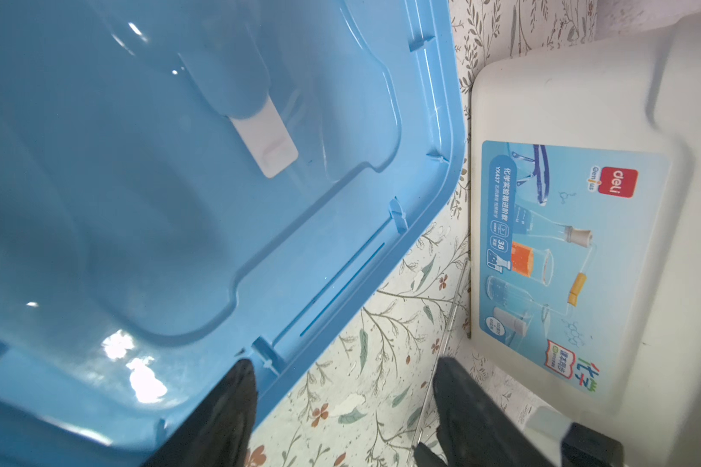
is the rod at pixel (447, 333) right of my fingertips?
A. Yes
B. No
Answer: A
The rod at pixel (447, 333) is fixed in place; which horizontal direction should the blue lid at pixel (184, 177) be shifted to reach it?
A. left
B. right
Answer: B
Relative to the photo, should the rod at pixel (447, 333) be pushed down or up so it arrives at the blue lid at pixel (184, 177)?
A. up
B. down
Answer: A
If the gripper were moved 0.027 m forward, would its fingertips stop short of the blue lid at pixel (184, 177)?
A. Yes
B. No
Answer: A
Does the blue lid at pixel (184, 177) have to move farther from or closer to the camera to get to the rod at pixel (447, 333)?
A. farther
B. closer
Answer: A
